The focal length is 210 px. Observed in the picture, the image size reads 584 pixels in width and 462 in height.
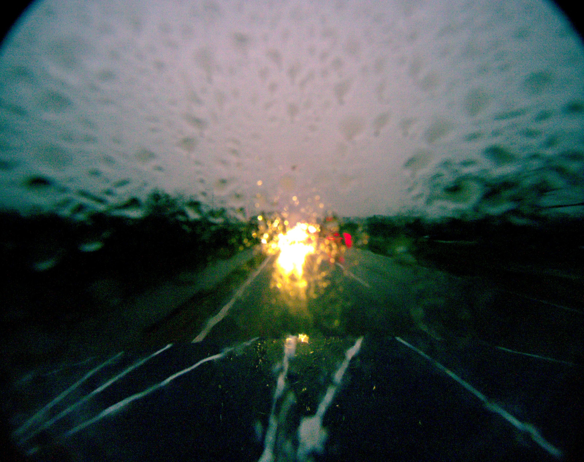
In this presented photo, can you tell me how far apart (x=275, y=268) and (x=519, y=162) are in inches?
677

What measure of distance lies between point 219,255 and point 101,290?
9473 mm

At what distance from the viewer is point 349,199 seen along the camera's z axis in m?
2.37

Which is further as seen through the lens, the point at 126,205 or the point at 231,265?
the point at 126,205

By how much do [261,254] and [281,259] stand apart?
4.61 m

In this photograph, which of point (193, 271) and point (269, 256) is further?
point (269, 256)

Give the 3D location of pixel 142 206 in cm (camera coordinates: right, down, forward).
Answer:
(-4997, -877, 6823)

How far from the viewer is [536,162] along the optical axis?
42.7ft

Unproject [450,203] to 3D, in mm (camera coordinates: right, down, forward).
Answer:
(11651, -2227, 15192)

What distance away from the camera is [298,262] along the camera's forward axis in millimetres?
10500

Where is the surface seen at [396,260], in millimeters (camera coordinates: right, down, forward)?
(5995, 1596, 11890)

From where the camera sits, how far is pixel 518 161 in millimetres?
13291

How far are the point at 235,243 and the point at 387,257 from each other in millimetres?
14792

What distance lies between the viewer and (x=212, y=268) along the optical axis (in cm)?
1059

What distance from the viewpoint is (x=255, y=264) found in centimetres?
1102

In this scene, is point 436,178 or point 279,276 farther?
point 436,178

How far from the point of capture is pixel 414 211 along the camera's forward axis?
211ft

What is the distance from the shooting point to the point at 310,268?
29.6ft

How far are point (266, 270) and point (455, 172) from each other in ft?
53.7

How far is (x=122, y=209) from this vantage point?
169ft

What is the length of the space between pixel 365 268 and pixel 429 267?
4158 millimetres

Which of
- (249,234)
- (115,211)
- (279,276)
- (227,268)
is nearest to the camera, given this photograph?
(279,276)

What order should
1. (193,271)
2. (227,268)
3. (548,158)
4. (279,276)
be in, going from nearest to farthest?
(279,276) → (193,271) → (227,268) → (548,158)
